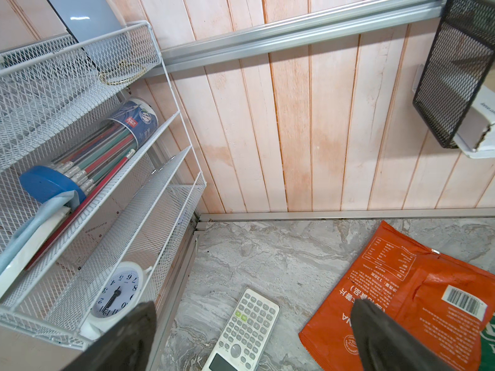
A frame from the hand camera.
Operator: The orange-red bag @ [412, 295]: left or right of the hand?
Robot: right
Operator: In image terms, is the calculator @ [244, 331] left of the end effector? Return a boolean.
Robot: True
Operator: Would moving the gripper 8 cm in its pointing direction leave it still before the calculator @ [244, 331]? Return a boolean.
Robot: True
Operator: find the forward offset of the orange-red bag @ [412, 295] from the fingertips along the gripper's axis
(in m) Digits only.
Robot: 0.172
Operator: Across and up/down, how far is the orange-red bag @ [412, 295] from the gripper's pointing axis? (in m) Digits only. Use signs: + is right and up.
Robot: [0.266, -0.217]
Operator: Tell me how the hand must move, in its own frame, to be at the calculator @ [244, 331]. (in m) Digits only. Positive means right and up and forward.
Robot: [-0.016, -0.283, 0.157]
